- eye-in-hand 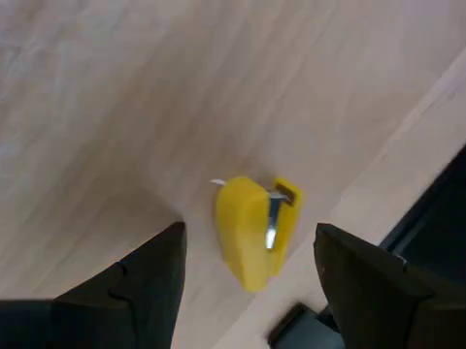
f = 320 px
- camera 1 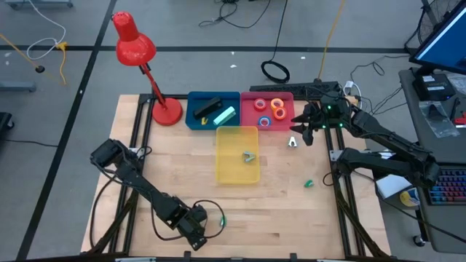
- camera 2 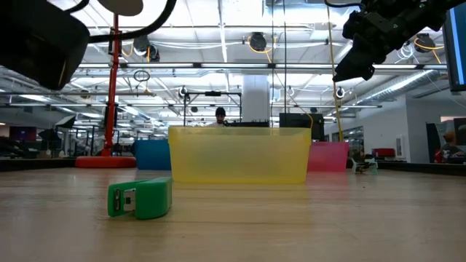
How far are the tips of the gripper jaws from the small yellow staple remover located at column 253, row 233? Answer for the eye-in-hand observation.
0.3 inches.

